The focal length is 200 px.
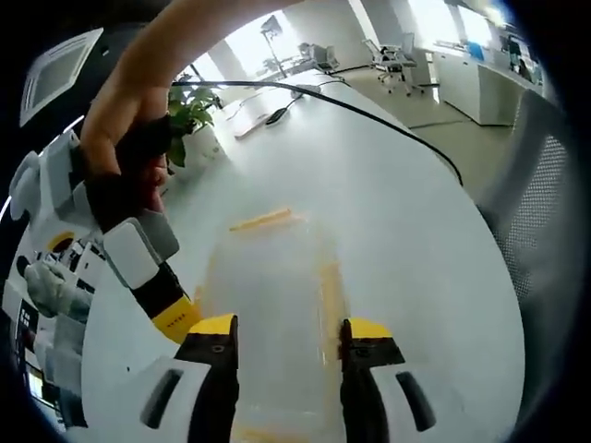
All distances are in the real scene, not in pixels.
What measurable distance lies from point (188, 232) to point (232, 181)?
0.473 ft

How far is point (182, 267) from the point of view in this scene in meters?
0.303

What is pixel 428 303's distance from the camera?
0.448 ft

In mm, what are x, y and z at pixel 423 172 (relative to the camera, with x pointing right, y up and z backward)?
(183, 79, -221)

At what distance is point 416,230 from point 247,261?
209 millimetres

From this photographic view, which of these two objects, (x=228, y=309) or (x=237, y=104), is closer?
(x=228, y=309)

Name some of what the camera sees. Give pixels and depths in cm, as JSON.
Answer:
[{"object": "container", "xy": [268, 295], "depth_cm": 20.9}, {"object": "desk", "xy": [388, 212], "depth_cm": 21.1}]

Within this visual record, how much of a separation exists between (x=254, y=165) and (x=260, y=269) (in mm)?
261

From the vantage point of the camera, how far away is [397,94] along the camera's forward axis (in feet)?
6.714

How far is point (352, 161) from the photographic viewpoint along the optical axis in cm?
28.9

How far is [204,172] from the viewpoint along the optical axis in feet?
1.744

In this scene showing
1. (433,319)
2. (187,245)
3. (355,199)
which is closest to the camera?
(433,319)

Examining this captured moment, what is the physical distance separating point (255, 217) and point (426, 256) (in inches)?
9.46

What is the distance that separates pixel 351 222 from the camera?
0.224 meters

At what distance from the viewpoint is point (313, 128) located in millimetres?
416

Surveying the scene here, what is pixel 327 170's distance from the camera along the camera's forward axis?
0.299 metres

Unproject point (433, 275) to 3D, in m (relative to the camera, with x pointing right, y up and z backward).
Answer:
(0.135, -0.045, -0.148)

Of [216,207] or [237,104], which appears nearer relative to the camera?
[216,207]
